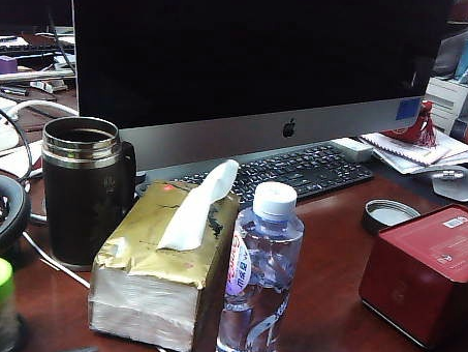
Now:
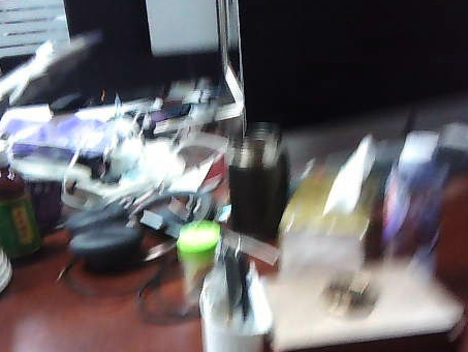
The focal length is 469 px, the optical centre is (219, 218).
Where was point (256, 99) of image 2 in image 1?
[97, 73]
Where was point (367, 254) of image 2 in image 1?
[205, 307]
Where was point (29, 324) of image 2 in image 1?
out of view
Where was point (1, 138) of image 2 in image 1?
out of view
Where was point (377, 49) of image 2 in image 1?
[262, 32]
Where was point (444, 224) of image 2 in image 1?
[309, 254]
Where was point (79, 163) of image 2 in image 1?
out of view
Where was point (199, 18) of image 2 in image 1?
out of view
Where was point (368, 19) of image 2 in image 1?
out of view
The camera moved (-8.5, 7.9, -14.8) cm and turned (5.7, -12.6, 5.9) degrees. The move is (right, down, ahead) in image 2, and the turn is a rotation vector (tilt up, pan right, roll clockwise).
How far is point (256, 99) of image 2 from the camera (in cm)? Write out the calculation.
Same point in image 1: (97, 73)
Lens distortion: small
With the camera's turn undone = (97, 73) rotated by (-5.7, 12.6, -5.9) degrees = (193, 134)
Parallax in x = 193 − 256 = -63 px
Pixels from centre = 193 − 219 = -26 px
Depth = (focal length × move right − pixels from centre × move ahead) ÷ parallax = (469 × (-8.5) − (-26) × (-14.8)) ÷ (-63) = (-3986.5 − 384.8) ÷ (-63) = -4371.3 ÷ (-63) = 69.4 cm
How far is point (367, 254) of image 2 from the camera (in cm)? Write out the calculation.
Same point in image 1: (205, 307)
Lens distortion: small
With the camera's turn undone = (205, 307) rotated by (-5.7, 12.6, -5.9) degrees = (322, 354)
Parallax in y = 354 − 254 = 100 px
Pixels from centre = 354 − 218 = 136 px
Depth = (focal length × move down − pixels from centre × move ahead) ÷ parallax = (469 × 7.9 − 136 × (-14.8)) ÷ 100 = (3705.1 − (-2012.8)) ÷ 100 = 5717.9 ÷ 100 = 57.2 cm
